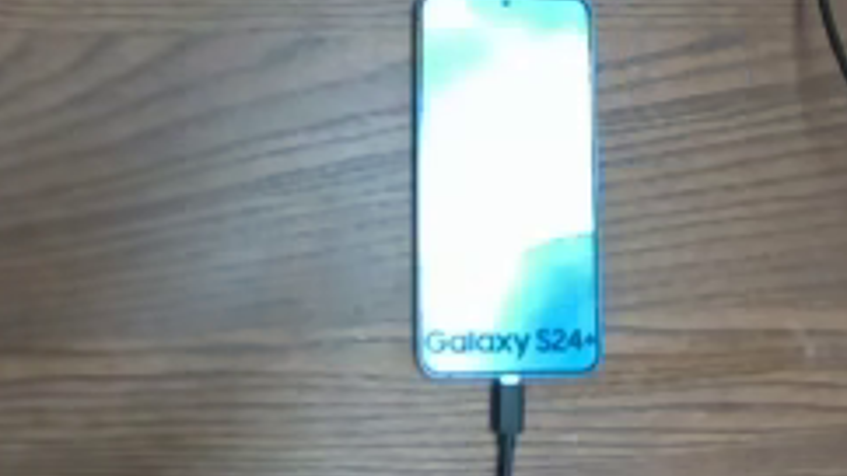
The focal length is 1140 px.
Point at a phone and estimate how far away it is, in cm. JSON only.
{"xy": [505, 43], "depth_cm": 47.9}
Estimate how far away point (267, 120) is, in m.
0.47
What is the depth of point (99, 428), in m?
0.43
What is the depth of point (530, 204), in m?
0.47
